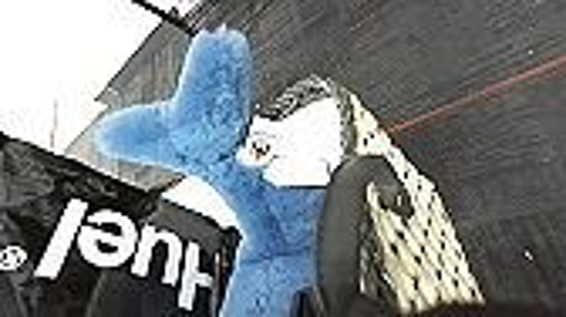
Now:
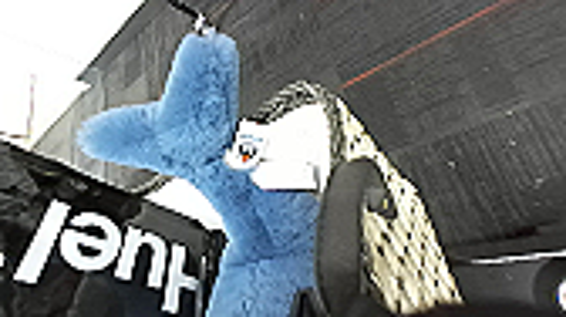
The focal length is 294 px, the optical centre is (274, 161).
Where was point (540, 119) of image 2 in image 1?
out of view
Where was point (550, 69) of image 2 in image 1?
out of view
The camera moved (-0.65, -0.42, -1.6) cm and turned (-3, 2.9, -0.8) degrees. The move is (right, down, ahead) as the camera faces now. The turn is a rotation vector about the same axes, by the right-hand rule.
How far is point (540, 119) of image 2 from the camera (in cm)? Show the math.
Same point in image 1: out of view, so can't triangulate
Depth by eye ≈ 58.0 cm
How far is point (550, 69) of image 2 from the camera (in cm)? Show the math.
Same point in image 1: out of view, so can't triangulate
Depth by eye ≈ 58.3 cm
